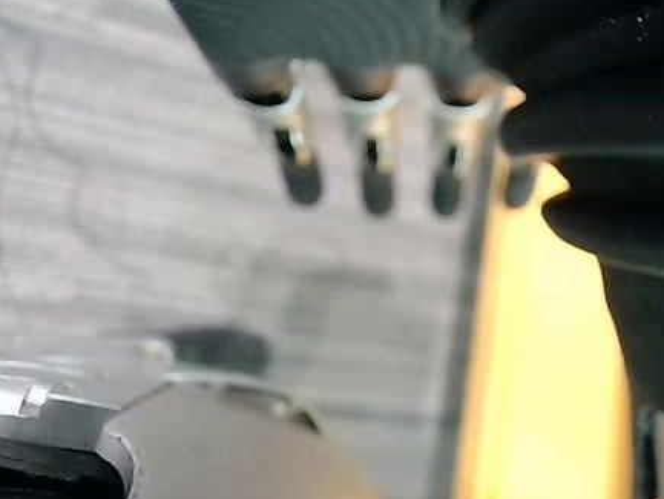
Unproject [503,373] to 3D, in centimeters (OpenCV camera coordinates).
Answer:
(17.0, 12.3, 43.3)

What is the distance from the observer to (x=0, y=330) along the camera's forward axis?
1.721 feet

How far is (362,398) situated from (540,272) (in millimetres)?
276

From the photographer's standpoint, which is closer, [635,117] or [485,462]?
[635,117]

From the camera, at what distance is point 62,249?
1.811 feet

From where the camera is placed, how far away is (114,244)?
0.563 meters

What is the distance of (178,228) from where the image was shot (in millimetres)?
581

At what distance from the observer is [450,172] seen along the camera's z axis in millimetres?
175

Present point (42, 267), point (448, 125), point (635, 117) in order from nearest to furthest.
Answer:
point (635, 117) → point (448, 125) → point (42, 267)

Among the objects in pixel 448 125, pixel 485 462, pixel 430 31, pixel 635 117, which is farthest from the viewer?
pixel 485 462

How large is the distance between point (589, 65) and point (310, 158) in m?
0.110

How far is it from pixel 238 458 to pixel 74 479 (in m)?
0.069

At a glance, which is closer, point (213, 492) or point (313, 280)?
point (213, 492)

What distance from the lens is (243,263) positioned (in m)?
0.588

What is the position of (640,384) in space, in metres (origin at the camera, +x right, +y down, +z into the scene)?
(0.059, 0.025, 0.080)

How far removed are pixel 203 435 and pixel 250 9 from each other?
0.078 metres

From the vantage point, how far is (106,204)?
570mm

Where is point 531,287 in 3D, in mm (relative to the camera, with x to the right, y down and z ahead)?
(206, 39, 456)

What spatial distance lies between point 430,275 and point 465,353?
0.399 ft

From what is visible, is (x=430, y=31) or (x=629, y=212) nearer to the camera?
(x=629, y=212)

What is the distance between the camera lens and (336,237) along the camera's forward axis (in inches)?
24.32

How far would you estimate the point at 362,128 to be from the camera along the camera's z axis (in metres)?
0.152

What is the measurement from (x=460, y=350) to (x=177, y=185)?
0.422 m
